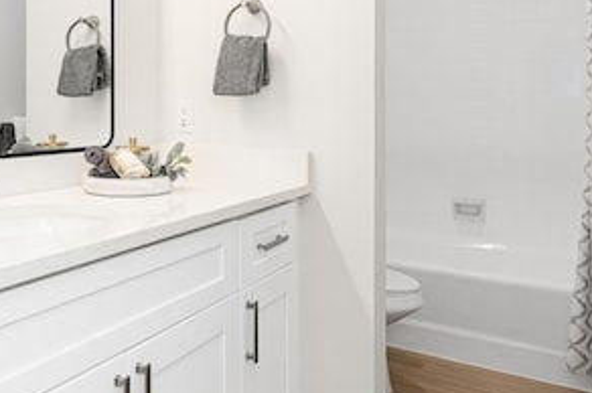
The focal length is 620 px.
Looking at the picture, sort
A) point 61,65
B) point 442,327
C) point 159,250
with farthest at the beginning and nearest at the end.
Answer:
point 442,327 > point 61,65 > point 159,250

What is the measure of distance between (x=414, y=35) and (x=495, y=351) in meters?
1.79

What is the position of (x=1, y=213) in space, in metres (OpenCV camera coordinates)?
(-0.71, 0.05, 1.40)

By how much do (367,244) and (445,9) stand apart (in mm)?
2262

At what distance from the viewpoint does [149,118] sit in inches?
82.1

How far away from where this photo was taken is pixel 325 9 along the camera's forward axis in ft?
6.09

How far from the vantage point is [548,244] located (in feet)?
12.1

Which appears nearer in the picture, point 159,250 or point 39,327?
point 39,327

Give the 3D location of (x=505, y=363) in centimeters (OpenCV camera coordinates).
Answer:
(84, 68, 297)

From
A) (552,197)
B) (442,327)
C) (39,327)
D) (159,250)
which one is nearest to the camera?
(39,327)

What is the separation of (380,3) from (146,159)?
824 millimetres

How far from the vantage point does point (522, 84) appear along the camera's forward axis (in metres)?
3.62

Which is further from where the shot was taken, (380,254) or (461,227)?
(461,227)

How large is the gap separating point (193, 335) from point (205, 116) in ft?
2.87

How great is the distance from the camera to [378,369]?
199 centimetres

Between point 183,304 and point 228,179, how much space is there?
0.72 metres

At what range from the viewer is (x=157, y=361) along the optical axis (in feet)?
4.22

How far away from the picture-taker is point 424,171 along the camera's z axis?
389 cm

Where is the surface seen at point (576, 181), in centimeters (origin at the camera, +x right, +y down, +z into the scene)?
(140, -11, 360)

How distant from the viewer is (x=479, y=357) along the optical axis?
9.86ft

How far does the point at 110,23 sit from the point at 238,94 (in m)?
0.48

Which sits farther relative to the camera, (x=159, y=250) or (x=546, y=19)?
(x=546, y=19)

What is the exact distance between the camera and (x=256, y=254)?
1.70 m
